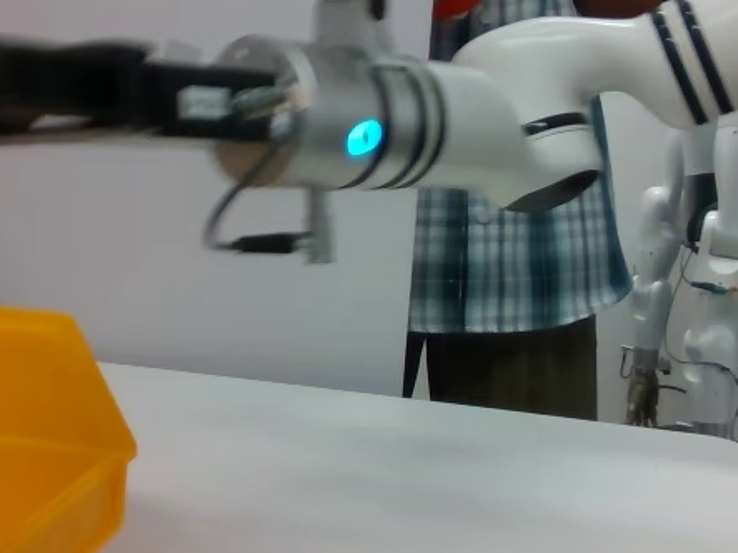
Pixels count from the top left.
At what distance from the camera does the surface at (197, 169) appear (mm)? about 830 mm
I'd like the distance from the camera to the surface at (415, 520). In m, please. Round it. about 0.56 m
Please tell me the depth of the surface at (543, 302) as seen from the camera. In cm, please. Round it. about 113 cm
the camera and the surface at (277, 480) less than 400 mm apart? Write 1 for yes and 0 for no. 0
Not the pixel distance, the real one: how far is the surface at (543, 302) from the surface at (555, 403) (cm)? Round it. about 12 cm
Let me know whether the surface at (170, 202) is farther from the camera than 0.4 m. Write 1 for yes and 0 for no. 1
